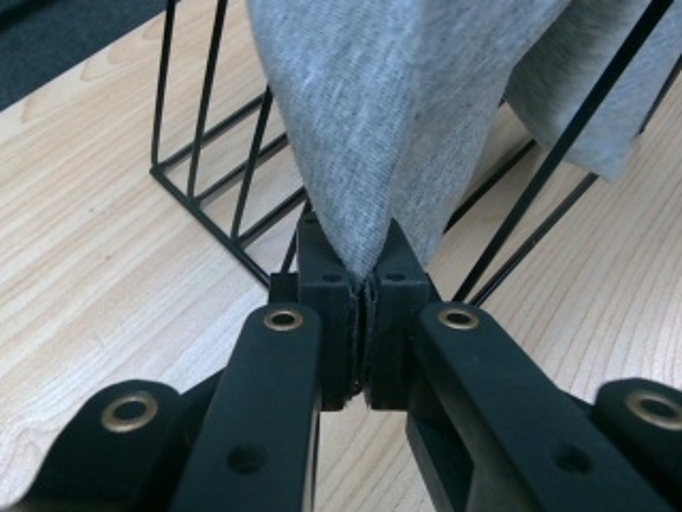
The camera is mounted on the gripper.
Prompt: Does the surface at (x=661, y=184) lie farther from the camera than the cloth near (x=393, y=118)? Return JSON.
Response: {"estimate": true}

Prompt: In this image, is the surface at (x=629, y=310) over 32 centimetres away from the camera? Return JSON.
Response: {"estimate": false}

